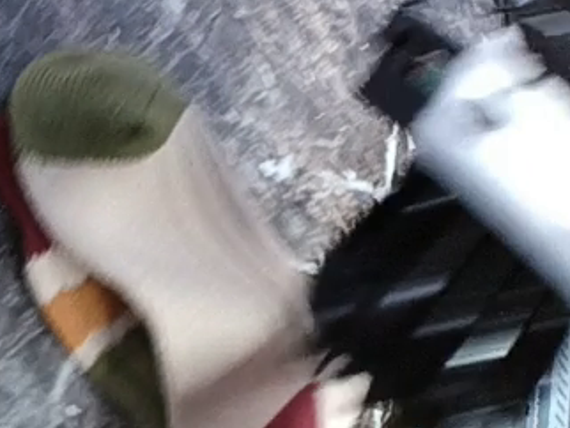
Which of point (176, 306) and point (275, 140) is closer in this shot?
point (176, 306)

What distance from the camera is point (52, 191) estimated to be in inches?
6.25

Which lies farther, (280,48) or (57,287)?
(280,48)

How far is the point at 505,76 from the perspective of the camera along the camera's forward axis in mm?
89

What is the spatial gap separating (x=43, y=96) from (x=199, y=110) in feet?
0.24

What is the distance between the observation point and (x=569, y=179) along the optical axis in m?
0.08

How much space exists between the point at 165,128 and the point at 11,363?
0.08m

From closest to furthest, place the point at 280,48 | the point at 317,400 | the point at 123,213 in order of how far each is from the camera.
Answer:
the point at 317,400 → the point at 123,213 → the point at 280,48

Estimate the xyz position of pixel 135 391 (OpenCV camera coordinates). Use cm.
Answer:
(-4.0, 4.9, 15.8)

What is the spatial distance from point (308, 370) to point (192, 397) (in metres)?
0.03

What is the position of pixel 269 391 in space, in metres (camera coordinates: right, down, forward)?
(-0.003, 0.044, 0.146)

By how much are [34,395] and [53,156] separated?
0.07m

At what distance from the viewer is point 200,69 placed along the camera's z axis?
0.23m

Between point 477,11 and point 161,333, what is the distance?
0.51 metres

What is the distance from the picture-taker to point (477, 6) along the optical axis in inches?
22.10

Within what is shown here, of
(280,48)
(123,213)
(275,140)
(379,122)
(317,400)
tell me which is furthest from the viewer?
(379,122)

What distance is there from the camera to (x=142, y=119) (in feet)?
0.56

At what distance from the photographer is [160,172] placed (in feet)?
0.58

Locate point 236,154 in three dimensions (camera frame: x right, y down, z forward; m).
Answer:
(-0.018, -0.022, 0.229)

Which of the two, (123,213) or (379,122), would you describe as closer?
(123,213)

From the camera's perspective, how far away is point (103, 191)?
166 millimetres

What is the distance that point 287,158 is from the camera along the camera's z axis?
251 millimetres

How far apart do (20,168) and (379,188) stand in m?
0.18
